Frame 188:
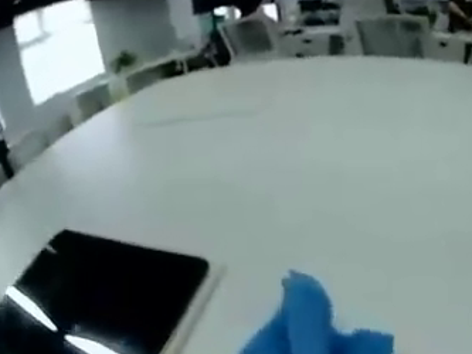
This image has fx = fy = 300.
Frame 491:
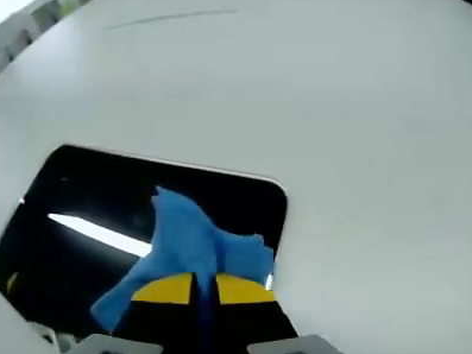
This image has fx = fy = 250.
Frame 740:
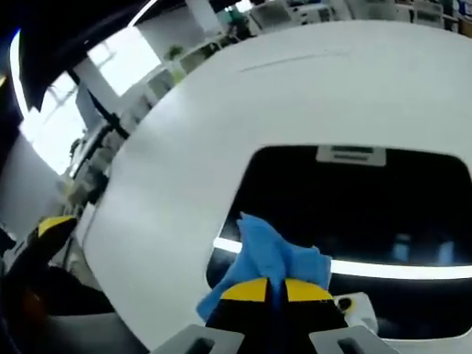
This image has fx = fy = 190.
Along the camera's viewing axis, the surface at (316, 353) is 1.5 inches out.
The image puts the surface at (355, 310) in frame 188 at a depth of 5.6 inches.
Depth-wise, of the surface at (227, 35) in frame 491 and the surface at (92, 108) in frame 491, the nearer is the surface at (92, 108) in frame 491.
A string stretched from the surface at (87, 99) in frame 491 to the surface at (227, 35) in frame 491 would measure 8.0 inches.
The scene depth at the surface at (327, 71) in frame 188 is 27.4 inches.
